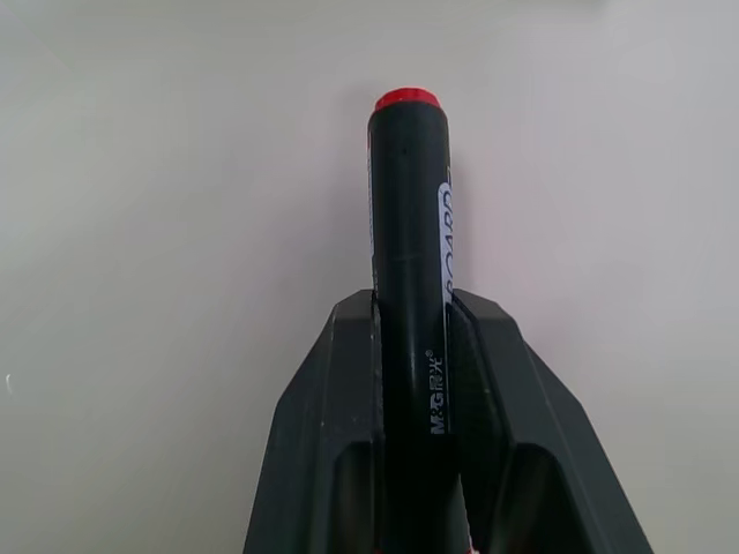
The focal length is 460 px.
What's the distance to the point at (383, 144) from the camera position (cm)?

around 9.3cm

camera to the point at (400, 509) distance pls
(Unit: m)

around 0.075m

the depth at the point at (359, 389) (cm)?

around 6.3cm

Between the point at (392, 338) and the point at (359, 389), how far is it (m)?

around 0.020m

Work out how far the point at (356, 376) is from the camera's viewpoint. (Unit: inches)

around 2.5in

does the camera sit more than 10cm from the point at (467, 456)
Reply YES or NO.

NO

